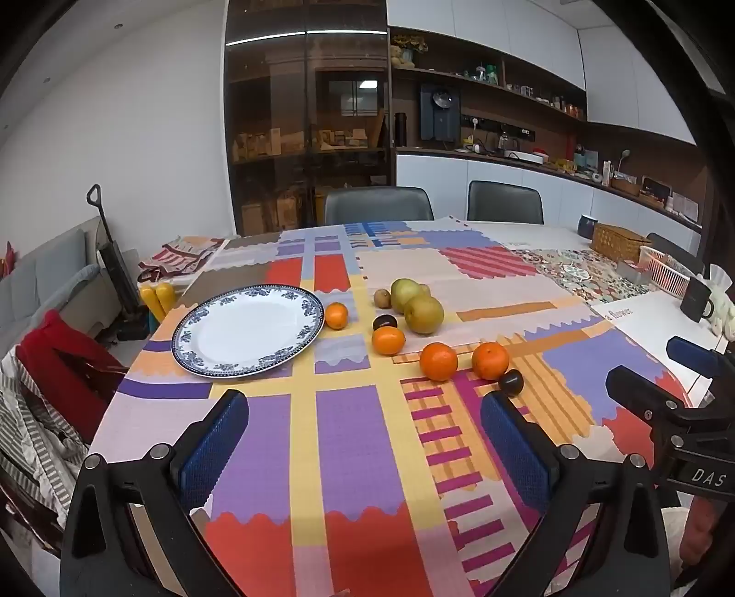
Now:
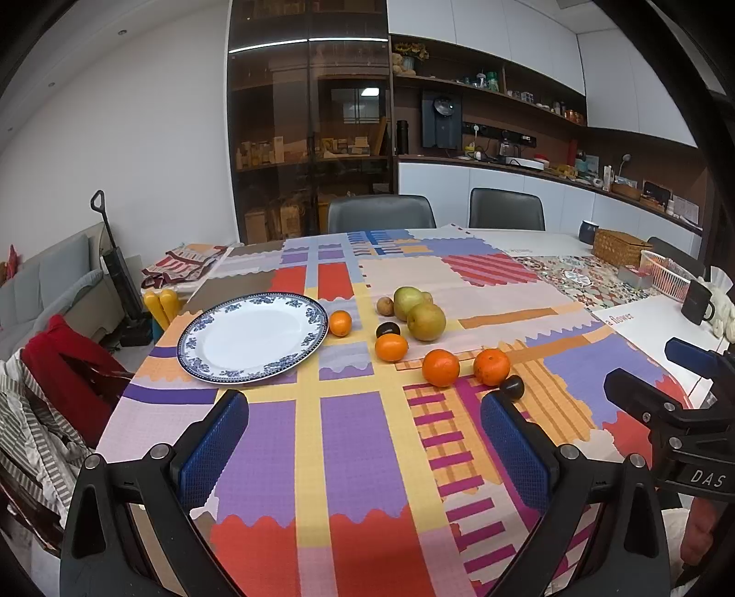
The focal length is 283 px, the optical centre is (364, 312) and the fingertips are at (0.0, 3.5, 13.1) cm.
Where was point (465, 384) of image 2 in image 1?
[463, 378]
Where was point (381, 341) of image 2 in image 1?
[378, 334]
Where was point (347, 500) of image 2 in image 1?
[343, 497]
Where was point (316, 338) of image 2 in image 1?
[312, 331]
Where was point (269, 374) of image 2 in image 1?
[264, 367]
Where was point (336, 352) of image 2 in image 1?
[332, 345]
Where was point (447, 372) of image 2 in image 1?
[445, 365]
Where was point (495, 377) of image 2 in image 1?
[494, 371]
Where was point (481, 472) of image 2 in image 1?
[479, 468]
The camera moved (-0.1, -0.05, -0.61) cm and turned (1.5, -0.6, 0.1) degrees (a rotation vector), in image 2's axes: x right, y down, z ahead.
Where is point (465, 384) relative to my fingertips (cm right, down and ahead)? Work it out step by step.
In image 1: (463, 378)
Lens distortion: small
With the camera's turn undone = (463, 378) rotated by (-1.5, 0.6, -0.1) degrees = (467, 386)
Disparity in x = 467 - 465 = 2 px, too small to triangulate
Depth by eye ≈ 28.5 cm
Right of the camera ≈ 10.9 cm
Down from the camera ≈ 7.7 cm
From the fingertips = (right, down, depth) - fingertips = (10.9, 7.7, 28.5) - (0.0, 3.5, 13.1) = (10.9, 4.2, 15.4) cm
If I closed now, would that point be between the fingertips? no
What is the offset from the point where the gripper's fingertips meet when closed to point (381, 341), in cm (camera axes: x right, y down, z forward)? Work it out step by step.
In image 1: (378, 334)
Lens distortion: small
With the camera's turn undone = (378, 334) rotated by (-1.5, 0.6, -0.1) degrees = (381, 341)
Disparity in x = 381 - 381 = 0 px, too small to triangulate
Depth by eye ≈ 31.5 cm
Right of the camera = (x - centre x) · depth / focal length = (381 - 364) · 31.5 / 283 = 1.9 cm
Down from the camera = (y - centre y) · depth / focal length = (341 - 312) · 31.5 / 283 = 3.2 cm
From the fingertips = (right, down, depth) - fingertips = (1.9, 3.2, 31.5) - (0.0, 3.5, 13.1) = (1.9, -0.3, 18.4) cm
If I closed now, would that point be between the fingertips? no
